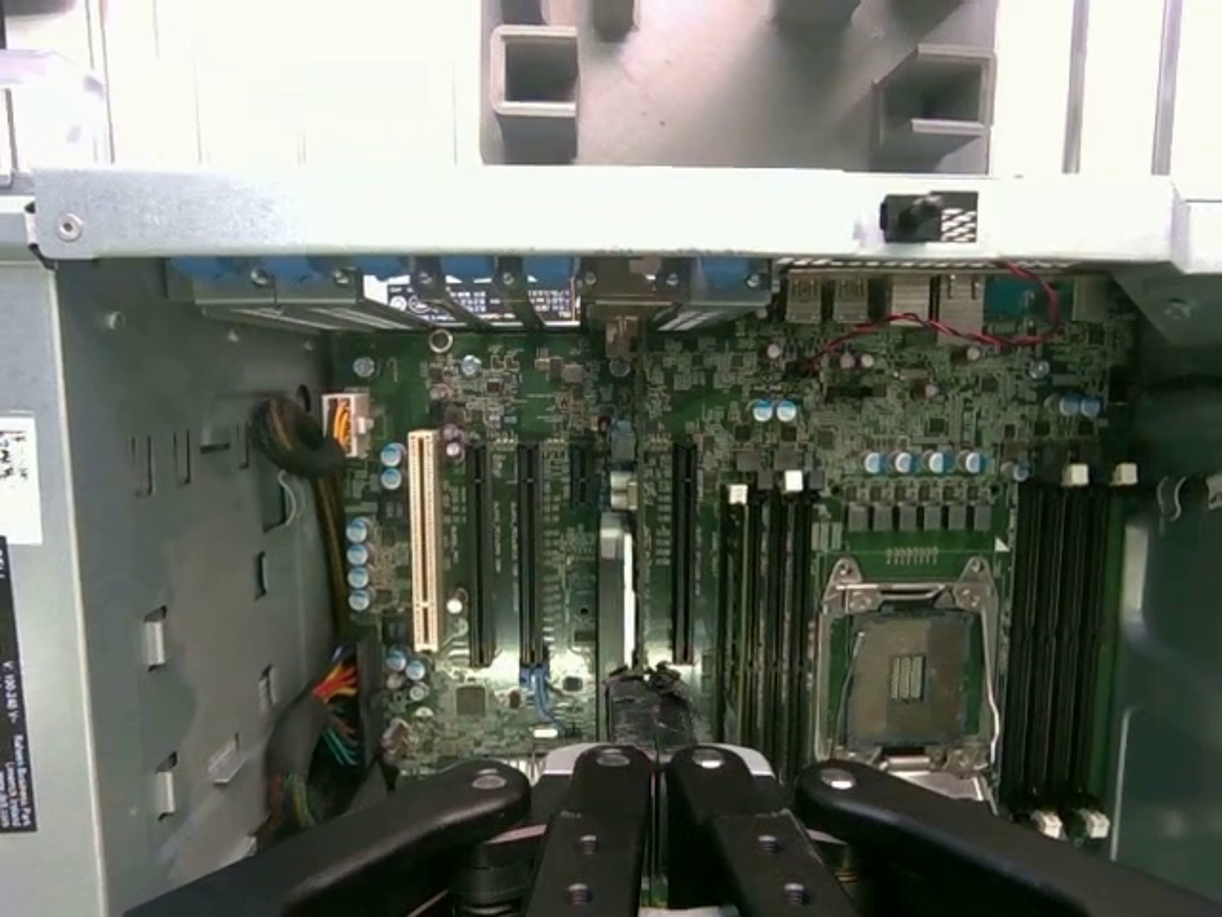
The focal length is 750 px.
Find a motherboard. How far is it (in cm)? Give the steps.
Pixel: (753, 511)
Endpoints: (346, 518), (1020, 525)
Span in the image = sqrt((1020 - 346)^2 + (525 - 518)^2) = 674 px
Actual span: about 27.6 cm
Depth = focal length * actual span / span in the image = 750 * 27.6 / 674 = 30.7 cm
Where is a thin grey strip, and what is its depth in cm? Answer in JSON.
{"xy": [1165, 48], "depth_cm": 31.3}
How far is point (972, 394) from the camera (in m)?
0.30
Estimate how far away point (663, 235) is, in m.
0.15
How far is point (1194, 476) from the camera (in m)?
0.28
